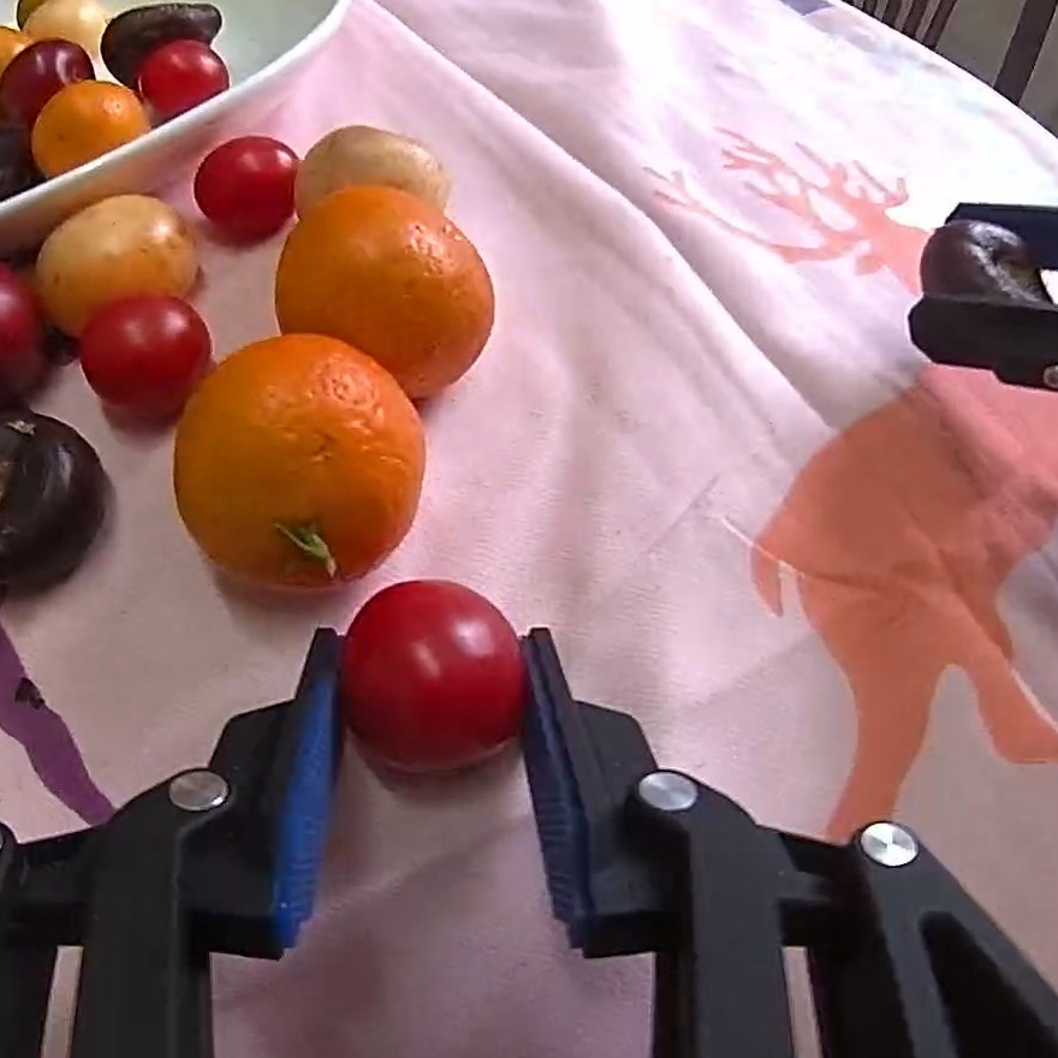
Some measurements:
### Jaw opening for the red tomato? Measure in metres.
0.028 meters.

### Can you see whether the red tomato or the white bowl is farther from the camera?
The white bowl.

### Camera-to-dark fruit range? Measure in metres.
0.138 meters.

